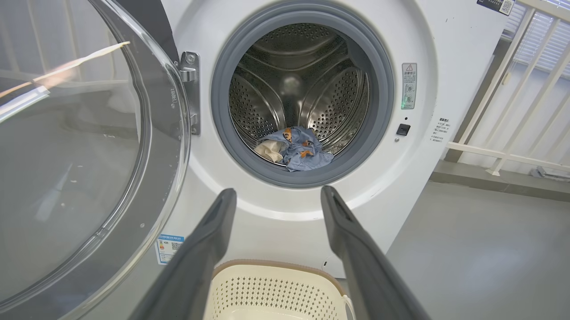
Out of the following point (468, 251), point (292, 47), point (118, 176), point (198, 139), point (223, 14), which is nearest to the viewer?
point (118, 176)

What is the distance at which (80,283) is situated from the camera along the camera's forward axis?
16.1cm

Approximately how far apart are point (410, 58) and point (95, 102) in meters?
0.41

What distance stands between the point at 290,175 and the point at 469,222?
36.56 inches

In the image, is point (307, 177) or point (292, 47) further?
point (292, 47)

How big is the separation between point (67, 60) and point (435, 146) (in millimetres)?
510

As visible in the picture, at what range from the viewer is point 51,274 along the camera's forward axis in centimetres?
15.9

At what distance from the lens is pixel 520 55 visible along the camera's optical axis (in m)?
0.88

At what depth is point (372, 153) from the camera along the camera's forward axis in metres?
0.42

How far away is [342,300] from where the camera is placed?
1.342 feet

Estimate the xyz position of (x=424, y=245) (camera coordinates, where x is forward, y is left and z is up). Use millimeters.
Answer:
(742, -489, -316)

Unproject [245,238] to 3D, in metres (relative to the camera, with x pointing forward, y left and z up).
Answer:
(0.487, 0.088, -0.188)

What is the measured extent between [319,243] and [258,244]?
140 mm

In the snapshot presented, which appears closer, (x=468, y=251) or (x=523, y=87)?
(x=468, y=251)

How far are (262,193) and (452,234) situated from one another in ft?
2.66

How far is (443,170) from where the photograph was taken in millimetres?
1204

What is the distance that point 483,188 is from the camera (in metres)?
1.17

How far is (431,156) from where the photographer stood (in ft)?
1.33

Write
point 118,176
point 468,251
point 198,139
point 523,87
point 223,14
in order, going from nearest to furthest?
1. point 118,176
2. point 223,14
3. point 198,139
4. point 468,251
5. point 523,87

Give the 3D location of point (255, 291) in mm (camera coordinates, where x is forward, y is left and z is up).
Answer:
(473, 63, -302)

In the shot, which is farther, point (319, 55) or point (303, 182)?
point (319, 55)

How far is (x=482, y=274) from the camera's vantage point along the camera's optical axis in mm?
654

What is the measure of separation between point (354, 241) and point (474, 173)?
1.53 metres
